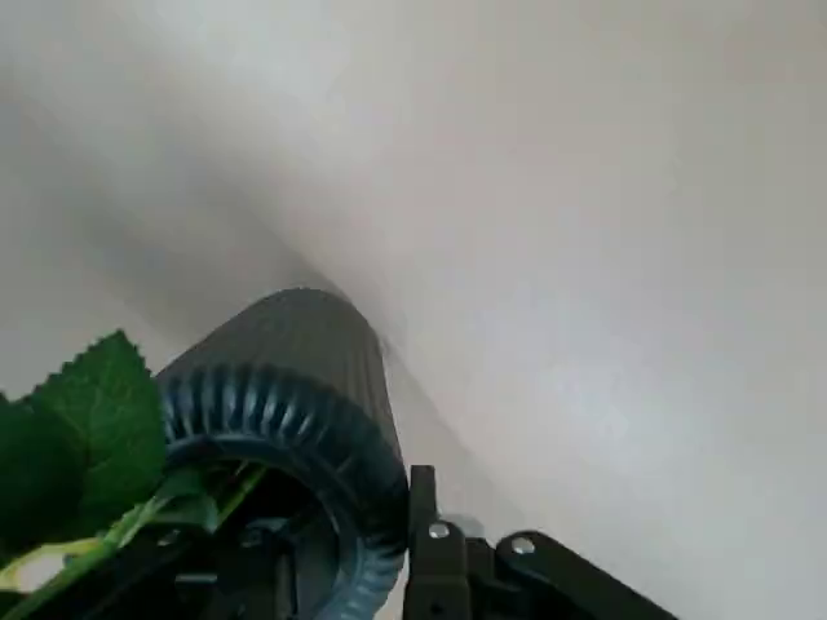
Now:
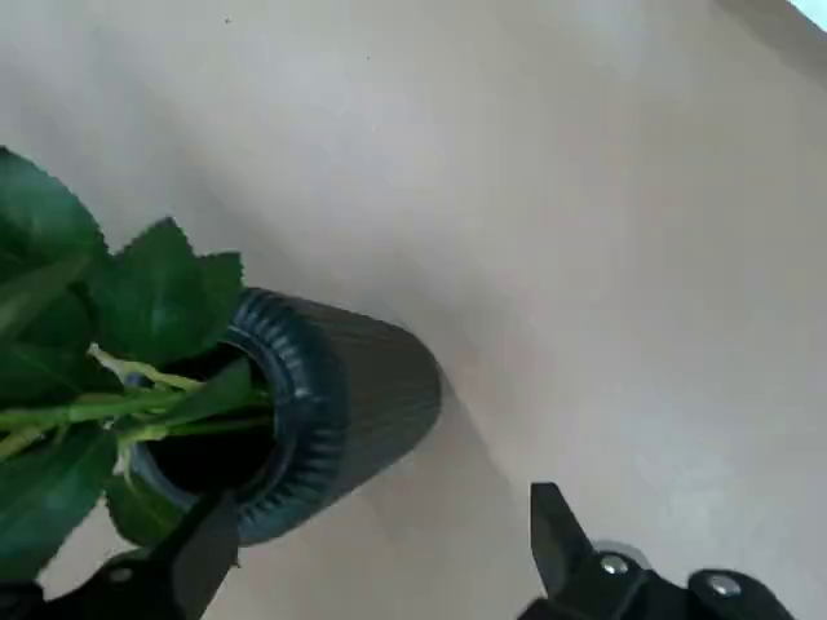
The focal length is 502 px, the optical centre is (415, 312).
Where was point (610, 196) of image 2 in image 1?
[655, 121]
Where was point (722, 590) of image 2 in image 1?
on the gripper
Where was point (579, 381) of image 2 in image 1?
[619, 307]
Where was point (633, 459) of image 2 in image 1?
[663, 376]
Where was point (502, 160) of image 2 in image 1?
[547, 74]
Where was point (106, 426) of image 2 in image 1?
moved
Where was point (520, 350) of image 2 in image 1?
[563, 279]
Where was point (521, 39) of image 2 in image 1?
out of view
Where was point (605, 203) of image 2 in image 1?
[650, 128]
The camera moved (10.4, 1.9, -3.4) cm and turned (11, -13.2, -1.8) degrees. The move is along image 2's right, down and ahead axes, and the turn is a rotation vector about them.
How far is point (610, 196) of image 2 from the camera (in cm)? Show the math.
In image 1: (655, 121)
Lens distortion: small
Without the rotation = (655, 121) rotated by (-11, 13.2, 1.8) degrees = (804, 215)
Disparity in x = 804 - 610 = 194 px
Pixels from centre = 804 - 415 = 389 px
Depth = (focal length * move right - pixels from centre * move ahead) / disparity = (502 * 10.4 - 389 * (-3.4)) / 194 = (5220.8 - (-1322.6)) / 194 = 6543.4 / 194 = 33.7 cm
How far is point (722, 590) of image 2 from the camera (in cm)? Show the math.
In image 1: it moves with the camera, so can't triangulate
Depth by eye: about 8.8 cm
